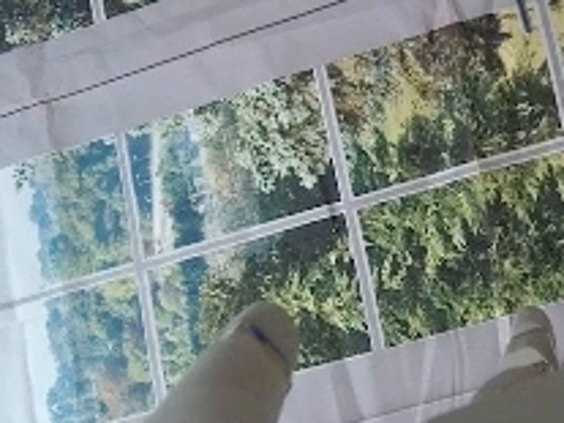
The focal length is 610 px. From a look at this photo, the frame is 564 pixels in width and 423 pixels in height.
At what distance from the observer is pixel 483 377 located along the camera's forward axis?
0.464 meters

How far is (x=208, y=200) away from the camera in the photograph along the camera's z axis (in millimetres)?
572

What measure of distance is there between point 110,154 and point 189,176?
79 millimetres

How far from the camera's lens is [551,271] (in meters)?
0.448

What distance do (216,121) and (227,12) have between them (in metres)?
0.090

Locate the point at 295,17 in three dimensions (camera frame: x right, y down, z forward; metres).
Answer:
(0.015, -0.155, 0.547)

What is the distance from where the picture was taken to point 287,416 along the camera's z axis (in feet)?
1.720

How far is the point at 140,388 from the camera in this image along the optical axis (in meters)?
0.582

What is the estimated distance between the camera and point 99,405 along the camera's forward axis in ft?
1.954

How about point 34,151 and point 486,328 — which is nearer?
point 486,328

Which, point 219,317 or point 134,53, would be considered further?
point 134,53

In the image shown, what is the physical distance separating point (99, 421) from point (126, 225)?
15.5 cm

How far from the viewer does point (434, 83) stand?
494 mm

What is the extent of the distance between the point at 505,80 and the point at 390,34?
0.343ft

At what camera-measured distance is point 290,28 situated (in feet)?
1.800

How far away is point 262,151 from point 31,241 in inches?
8.93

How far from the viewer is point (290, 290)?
21.04 inches

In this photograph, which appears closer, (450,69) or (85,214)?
(450,69)

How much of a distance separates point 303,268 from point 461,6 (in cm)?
24.2

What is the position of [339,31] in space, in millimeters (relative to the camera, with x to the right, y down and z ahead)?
(51, -142, 529)

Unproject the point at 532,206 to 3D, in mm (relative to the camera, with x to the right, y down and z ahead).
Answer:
(199, -4, 457)

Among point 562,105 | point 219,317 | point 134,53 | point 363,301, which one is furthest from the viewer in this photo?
point 134,53

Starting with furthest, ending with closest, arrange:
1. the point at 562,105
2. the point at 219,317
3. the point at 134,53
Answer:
the point at 134,53, the point at 219,317, the point at 562,105
